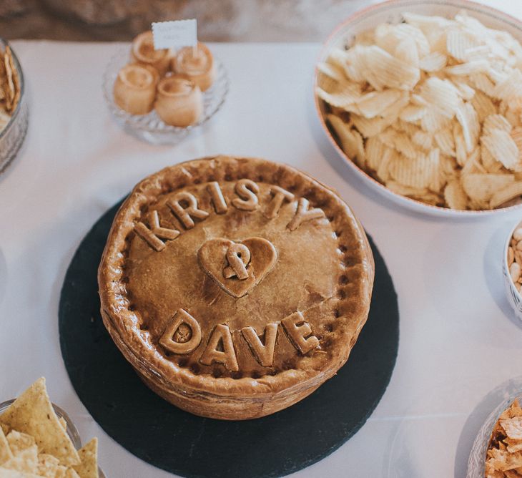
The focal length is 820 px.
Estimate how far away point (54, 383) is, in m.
0.815
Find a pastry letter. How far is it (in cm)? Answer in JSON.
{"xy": [155, 232], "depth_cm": 80.6}
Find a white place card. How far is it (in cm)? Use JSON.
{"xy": [174, 33], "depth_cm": 91.3}
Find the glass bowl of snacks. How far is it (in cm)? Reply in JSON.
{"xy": [163, 89], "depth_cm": 93.3}
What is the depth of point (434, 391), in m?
0.848
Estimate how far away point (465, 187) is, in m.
0.907
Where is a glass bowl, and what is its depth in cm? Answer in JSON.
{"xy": [151, 119], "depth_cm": 97.2}
